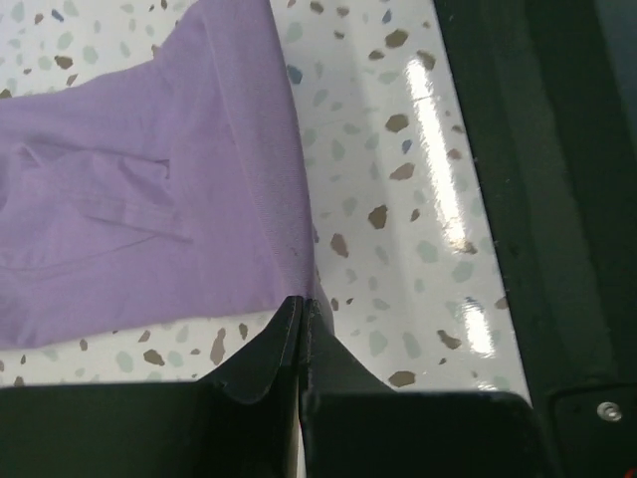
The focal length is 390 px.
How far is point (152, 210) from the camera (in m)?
0.328
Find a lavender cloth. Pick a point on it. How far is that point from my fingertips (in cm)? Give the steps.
Where the fingertips would meet: pixel (303, 306), depth ~ 14.8 cm
Lavender cloth: pixel (155, 203), depth ~ 32.8 cm
Ahead = object depth - fingertip depth = 32.8 - 14.8 = 18.0 cm
Right of the fingertips ~ -13.6 cm
Down from the fingertips ~ -5.7 cm
Straight-line distance = sqrt(ahead**2 + right**2 + down**2) = sqrt(18.0**2 + (-13.6)**2 + (-5.7)**2) = 23.3 cm
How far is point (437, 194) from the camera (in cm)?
30.6
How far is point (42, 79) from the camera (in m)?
0.363
